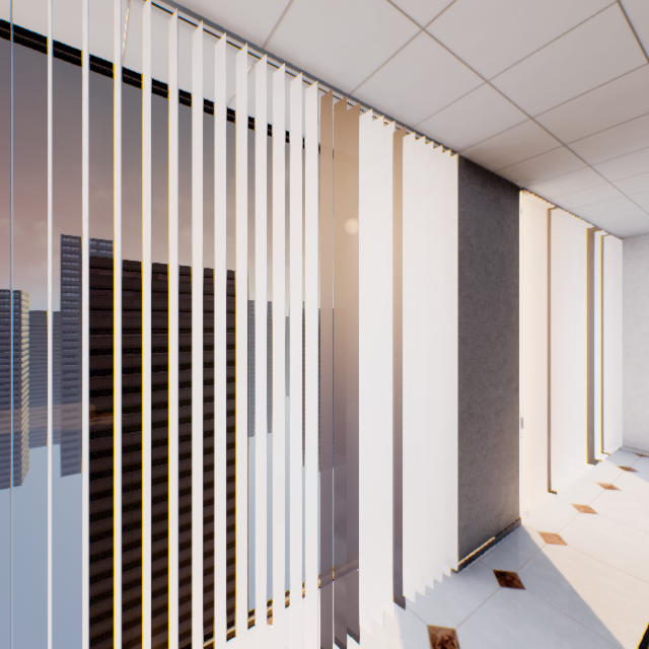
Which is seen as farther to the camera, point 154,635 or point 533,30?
point 154,635

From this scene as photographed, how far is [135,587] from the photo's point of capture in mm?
50469

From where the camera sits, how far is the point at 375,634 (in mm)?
1868

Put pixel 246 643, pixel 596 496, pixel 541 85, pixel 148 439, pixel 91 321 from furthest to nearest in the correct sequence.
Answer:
pixel 148 439, pixel 91 321, pixel 596 496, pixel 246 643, pixel 541 85

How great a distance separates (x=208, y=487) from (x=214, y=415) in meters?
12.5

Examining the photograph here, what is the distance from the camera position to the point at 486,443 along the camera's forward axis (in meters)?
2.57

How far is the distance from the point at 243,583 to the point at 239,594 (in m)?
1.87

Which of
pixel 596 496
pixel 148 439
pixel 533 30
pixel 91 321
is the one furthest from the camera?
pixel 148 439

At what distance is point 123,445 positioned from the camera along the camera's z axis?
49562 mm

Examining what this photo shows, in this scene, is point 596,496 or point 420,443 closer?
point 420,443

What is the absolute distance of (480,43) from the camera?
1407 millimetres

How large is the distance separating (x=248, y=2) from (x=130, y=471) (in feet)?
203

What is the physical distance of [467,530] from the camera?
2422mm

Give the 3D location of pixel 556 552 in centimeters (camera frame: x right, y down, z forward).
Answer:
(181, 178, 254)

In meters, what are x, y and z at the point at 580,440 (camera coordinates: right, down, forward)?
(3.93, 1.78, 4.98)

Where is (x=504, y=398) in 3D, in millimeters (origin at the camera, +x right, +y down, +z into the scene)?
(1520, 621, 2740)

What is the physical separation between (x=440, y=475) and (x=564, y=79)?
2.50m

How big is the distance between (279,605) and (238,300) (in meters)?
60.4

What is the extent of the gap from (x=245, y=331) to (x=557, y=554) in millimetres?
60659

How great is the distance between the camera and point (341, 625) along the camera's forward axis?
1.92 m

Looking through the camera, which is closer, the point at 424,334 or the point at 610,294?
the point at 424,334

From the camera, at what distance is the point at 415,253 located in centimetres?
262

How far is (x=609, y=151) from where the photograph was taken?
2291 millimetres
